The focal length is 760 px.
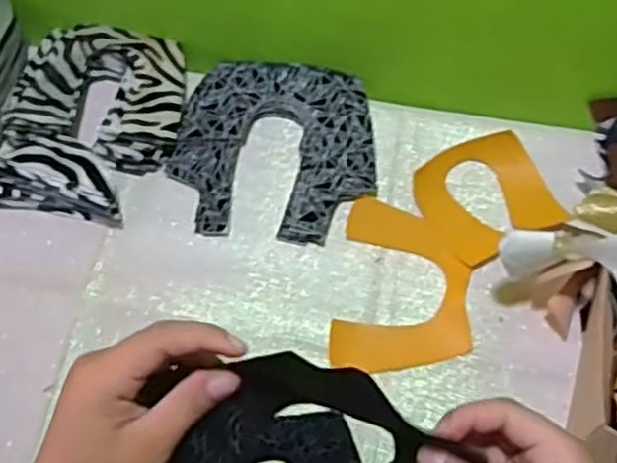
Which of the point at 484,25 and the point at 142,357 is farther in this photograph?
the point at 484,25

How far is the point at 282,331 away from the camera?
66.9 centimetres

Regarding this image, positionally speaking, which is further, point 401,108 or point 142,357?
point 401,108

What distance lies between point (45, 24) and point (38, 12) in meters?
0.015

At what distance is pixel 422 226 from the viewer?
28.46 inches

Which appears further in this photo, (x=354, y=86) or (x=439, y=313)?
(x=354, y=86)

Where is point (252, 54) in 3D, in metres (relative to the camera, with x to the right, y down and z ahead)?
(-0.058, -0.182, 0.785)

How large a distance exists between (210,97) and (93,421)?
48.3cm

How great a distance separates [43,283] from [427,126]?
406 millimetres

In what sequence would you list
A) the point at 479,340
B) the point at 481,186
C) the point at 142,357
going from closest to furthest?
the point at 142,357 < the point at 479,340 < the point at 481,186

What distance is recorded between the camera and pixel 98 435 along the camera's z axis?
1.098 ft

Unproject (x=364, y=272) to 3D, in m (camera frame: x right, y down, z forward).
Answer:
(0.052, 0.038, 0.702)

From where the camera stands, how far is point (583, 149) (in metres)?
0.757

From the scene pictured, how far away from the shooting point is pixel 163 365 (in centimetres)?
33.9

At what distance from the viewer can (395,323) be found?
68.0cm

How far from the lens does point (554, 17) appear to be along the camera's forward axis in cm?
67.8

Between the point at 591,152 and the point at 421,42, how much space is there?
0.659 feet

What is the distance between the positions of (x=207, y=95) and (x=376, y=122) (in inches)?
6.98

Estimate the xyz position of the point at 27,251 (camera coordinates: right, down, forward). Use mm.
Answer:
(-262, 18, 704)

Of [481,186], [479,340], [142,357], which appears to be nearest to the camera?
[142,357]

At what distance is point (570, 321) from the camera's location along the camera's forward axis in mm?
677

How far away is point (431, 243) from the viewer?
2.342ft

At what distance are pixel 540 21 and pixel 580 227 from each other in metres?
0.190
